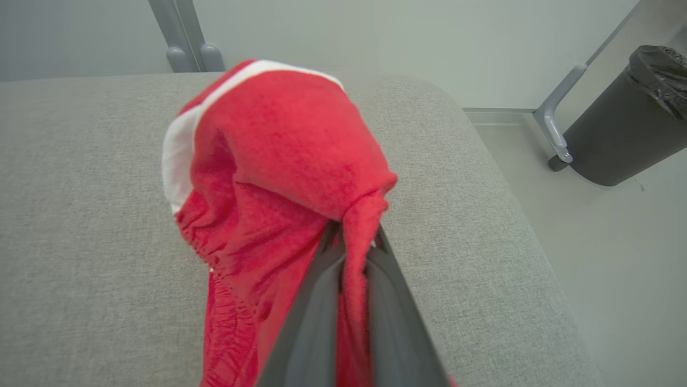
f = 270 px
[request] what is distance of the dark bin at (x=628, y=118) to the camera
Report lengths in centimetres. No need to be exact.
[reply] about 65 cm
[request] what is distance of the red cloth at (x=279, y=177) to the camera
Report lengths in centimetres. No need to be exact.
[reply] about 9 cm
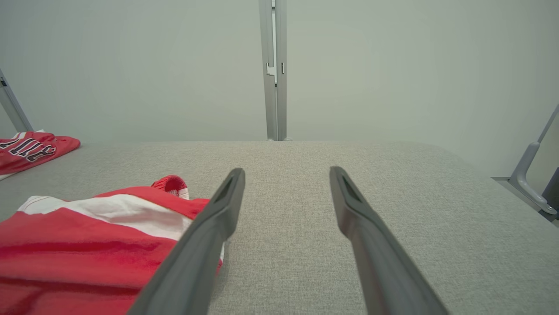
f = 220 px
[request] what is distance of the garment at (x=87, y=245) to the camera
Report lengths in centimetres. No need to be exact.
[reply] about 19 cm
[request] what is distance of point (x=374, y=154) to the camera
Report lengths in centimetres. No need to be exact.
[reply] about 43 cm
